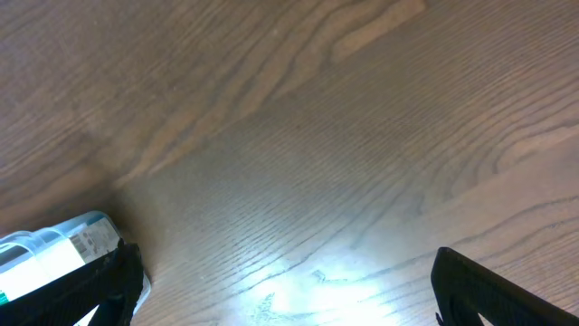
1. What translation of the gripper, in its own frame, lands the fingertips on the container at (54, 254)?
20.2 centimeters left, then 10.6 centimeters down, then 12.2 centimeters forward
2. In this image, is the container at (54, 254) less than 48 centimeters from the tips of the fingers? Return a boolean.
true
